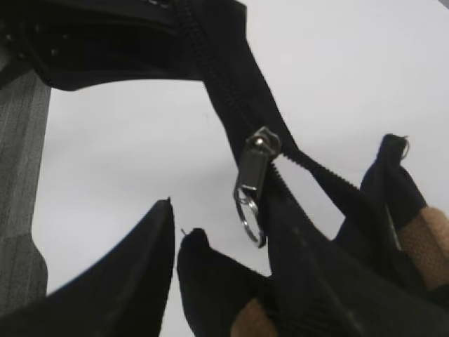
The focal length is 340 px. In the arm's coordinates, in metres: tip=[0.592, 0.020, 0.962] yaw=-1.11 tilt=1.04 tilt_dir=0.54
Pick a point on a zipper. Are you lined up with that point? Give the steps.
Zipper: pixel (254, 184)
Spot straight below the gripper: (252, 323)
Gap right in the image ≈ 0.012 m
Gap up in the image ≈ 0.008 m
Image right, in the arm's axes = (cos(yaw), sin(yaw)) = (cos(-1.11), sin(-1.11)) = (0.445, -0.896)
Image up, in the arm's axes = (-sin(yaw), cos(yaw)) = (0.896, 0.445)
Move = gap right × image right + gap up × image up = 0.012 × (0.445, -0.896) + 0.008 × (0.896, 0.445) = (0.013, -0.007) m
New position = tip + move = (0.592, 0.020) + (0.013, -0.007) = (0.605, 0.013) m
Length of the move = √(0.013² + (-0.007)²) = 0.015 m
Lined up (within 0.02 m)? 0.015 < 0.02, so yes
